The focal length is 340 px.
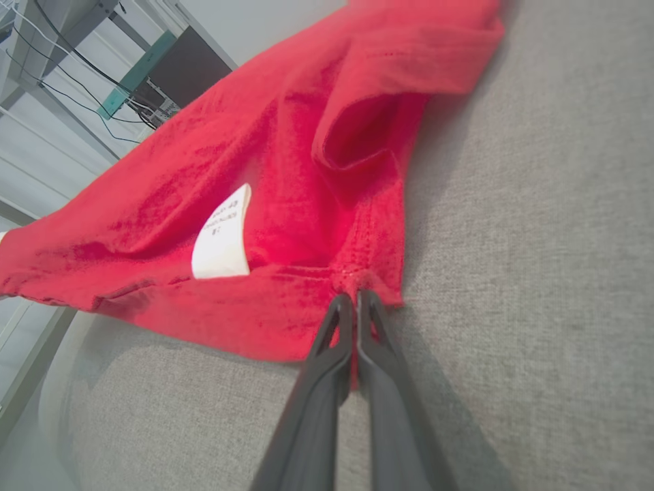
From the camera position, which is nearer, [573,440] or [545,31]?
[573,440]

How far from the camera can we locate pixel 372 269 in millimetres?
120

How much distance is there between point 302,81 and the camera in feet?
0.477

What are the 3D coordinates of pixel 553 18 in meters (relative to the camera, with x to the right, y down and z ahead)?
(0.097, -0.098, 0.143)

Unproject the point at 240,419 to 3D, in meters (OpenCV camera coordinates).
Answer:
(-0.038, 0.076, 0.144)

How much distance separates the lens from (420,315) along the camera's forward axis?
10.7 cm

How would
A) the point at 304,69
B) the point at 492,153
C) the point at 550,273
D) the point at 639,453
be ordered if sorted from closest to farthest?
the point at 639,453 → the point at 550,273 → the point at 492,153 → the point at 304,69

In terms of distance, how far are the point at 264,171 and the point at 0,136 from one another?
8.835 ft

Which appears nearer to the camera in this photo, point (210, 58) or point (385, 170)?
point (385, 170)

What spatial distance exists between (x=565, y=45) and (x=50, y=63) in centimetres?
152.3

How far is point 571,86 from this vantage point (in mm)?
116

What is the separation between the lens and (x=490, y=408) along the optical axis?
81 millimetres

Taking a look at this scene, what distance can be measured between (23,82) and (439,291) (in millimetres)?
1693

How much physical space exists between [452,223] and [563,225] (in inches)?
1.37

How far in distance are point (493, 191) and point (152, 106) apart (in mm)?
1651

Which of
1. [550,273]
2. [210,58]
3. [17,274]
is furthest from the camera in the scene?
[210,58]

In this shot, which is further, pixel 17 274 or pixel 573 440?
pixel 17 274

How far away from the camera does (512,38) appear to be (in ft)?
0.502

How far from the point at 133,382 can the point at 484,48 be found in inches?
11.15

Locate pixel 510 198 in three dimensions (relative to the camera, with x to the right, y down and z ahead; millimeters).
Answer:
(60, -15, 108)

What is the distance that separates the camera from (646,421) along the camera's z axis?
0.199ft

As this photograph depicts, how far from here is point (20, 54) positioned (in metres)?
1.066

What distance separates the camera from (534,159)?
109 millimetres
